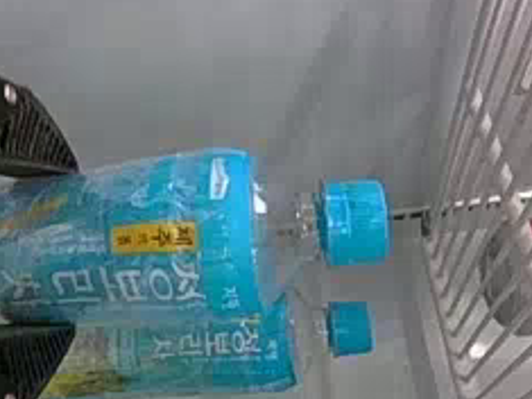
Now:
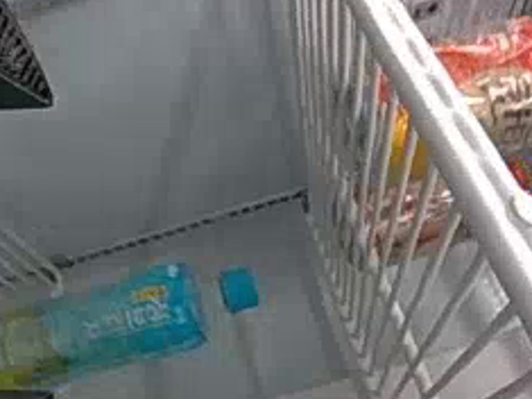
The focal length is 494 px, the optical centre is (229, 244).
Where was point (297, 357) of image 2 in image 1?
out of view
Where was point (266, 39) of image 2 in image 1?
[439, 12]
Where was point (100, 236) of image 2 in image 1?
hidden
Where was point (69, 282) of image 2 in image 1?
hidden
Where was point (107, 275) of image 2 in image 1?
hidden
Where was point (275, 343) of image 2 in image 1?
[362, 387]
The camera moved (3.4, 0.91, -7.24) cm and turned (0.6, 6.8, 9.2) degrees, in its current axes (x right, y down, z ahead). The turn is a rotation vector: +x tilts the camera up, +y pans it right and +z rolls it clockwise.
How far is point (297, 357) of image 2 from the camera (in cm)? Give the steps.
Same point in image 1: out of view, so can't triangulate
Estimated depth ≈ 47.8 cm
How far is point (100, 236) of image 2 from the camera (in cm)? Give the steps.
Same point in image 1: hidden, so can't triangulate
Estimated depth ≈ 50.3 cm
